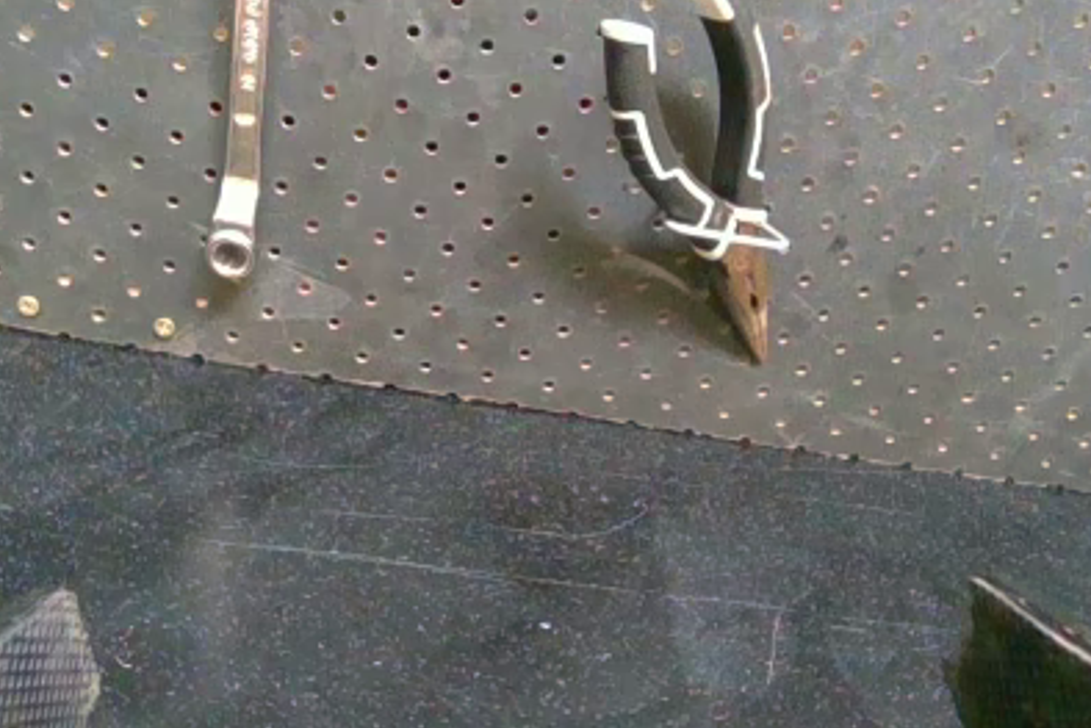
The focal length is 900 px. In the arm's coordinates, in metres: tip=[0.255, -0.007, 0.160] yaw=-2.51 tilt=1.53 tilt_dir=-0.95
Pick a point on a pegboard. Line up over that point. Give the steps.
Pegboard: pixel (1086, 164)
Going straight down, the gripper lands: below the picture
Gap right in the picture ≈ 0.211 m
Gap up in the picture ≈ 0.272 m
Picture right, in the arm's axes = (cos(yaw), sin(yaw)) = (cos(-2.51), sin(-2.51)) = (-0.807, -0.590)
Picture up, in the arm's axes = (-sin(yaw), cos(yaw)) = (0.590, -0.807)
Move = gap right × picture right + gap up × picture up = 0.211 × (-0.807, -0.590) + 0.272 × (0.590, -0.807) = (-0.010, -0.344) m
Goal = tip + move = (0.255, -0.007) + (-0.010, -0.344) = (0.245, -0.351) m
Length of the move = √((-0.010)² + (-0.344)²) = 0.344 m
Lined up before the move (within 0.02 m)? 0.344 ≥ 0.02, so no
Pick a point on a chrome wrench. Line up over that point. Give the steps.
Chrome wrench: pixel (245, 173)
Going straight down, the gripper lands: below the picture
Gap right in the picture ≈ -0.096 m
Gap up in the picture ≈ 0.238 m
Picture right, in the arm's axes = (cos(yaw), sin(yaw)) = (cos(-2.51), sin(-2.51)) = (-0.807, -0.590)
Picture up, in the arm's axes = (-sin(yaw), cos(yaw)) = (0.590, -0.807)
Move = gap right × picture right + gap up × picture up = -0.096 × (-0.807, -0.590) + 0.238 × (0.590, -0.807) = (0.218, -0.135) m
Goal = tip + move = (0.255, -0.007) + (0.218, -0.135) = (0.473, -0.142) m
Length of the move = √(0.218² + (-0.135)²) = 0.256 m
Lined up before the move (within 0.02 m)? 0.256 ≥ 0.02, so no
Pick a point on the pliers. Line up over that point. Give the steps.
Pliers: pixel (718, 211)
Going straight down, the gripper lands: below the picture
Gap right in the picture ≈ 0.069 m
Gap up in the picture ≈ 0.223 m
Picture right, in the arm's axes = (cos(yaw), sin(yaw)) = (cos(-2.51), sin(-2.51)) = (-0.807, -0.590)
Picture up, in the arm's axes = (-sin(yaw), cos(yaw)) = (0.590, -0.807)
Move = gap right × picture right + gap up × picture up = 0.069 × (-0.807, -0.590) + 0.223 × (0.590, -0.807) = (0.076, -0.221) m
Goal = tip + move = (0.255, -0.007) + (0.076, -0.221) = (0.331, -0.228) m
Length of the move = √(0.076² + (-0.221)²) = 0.234 m
Lined up before the move (within 0.02 m)? 0.234 ≥ 0.02, so no
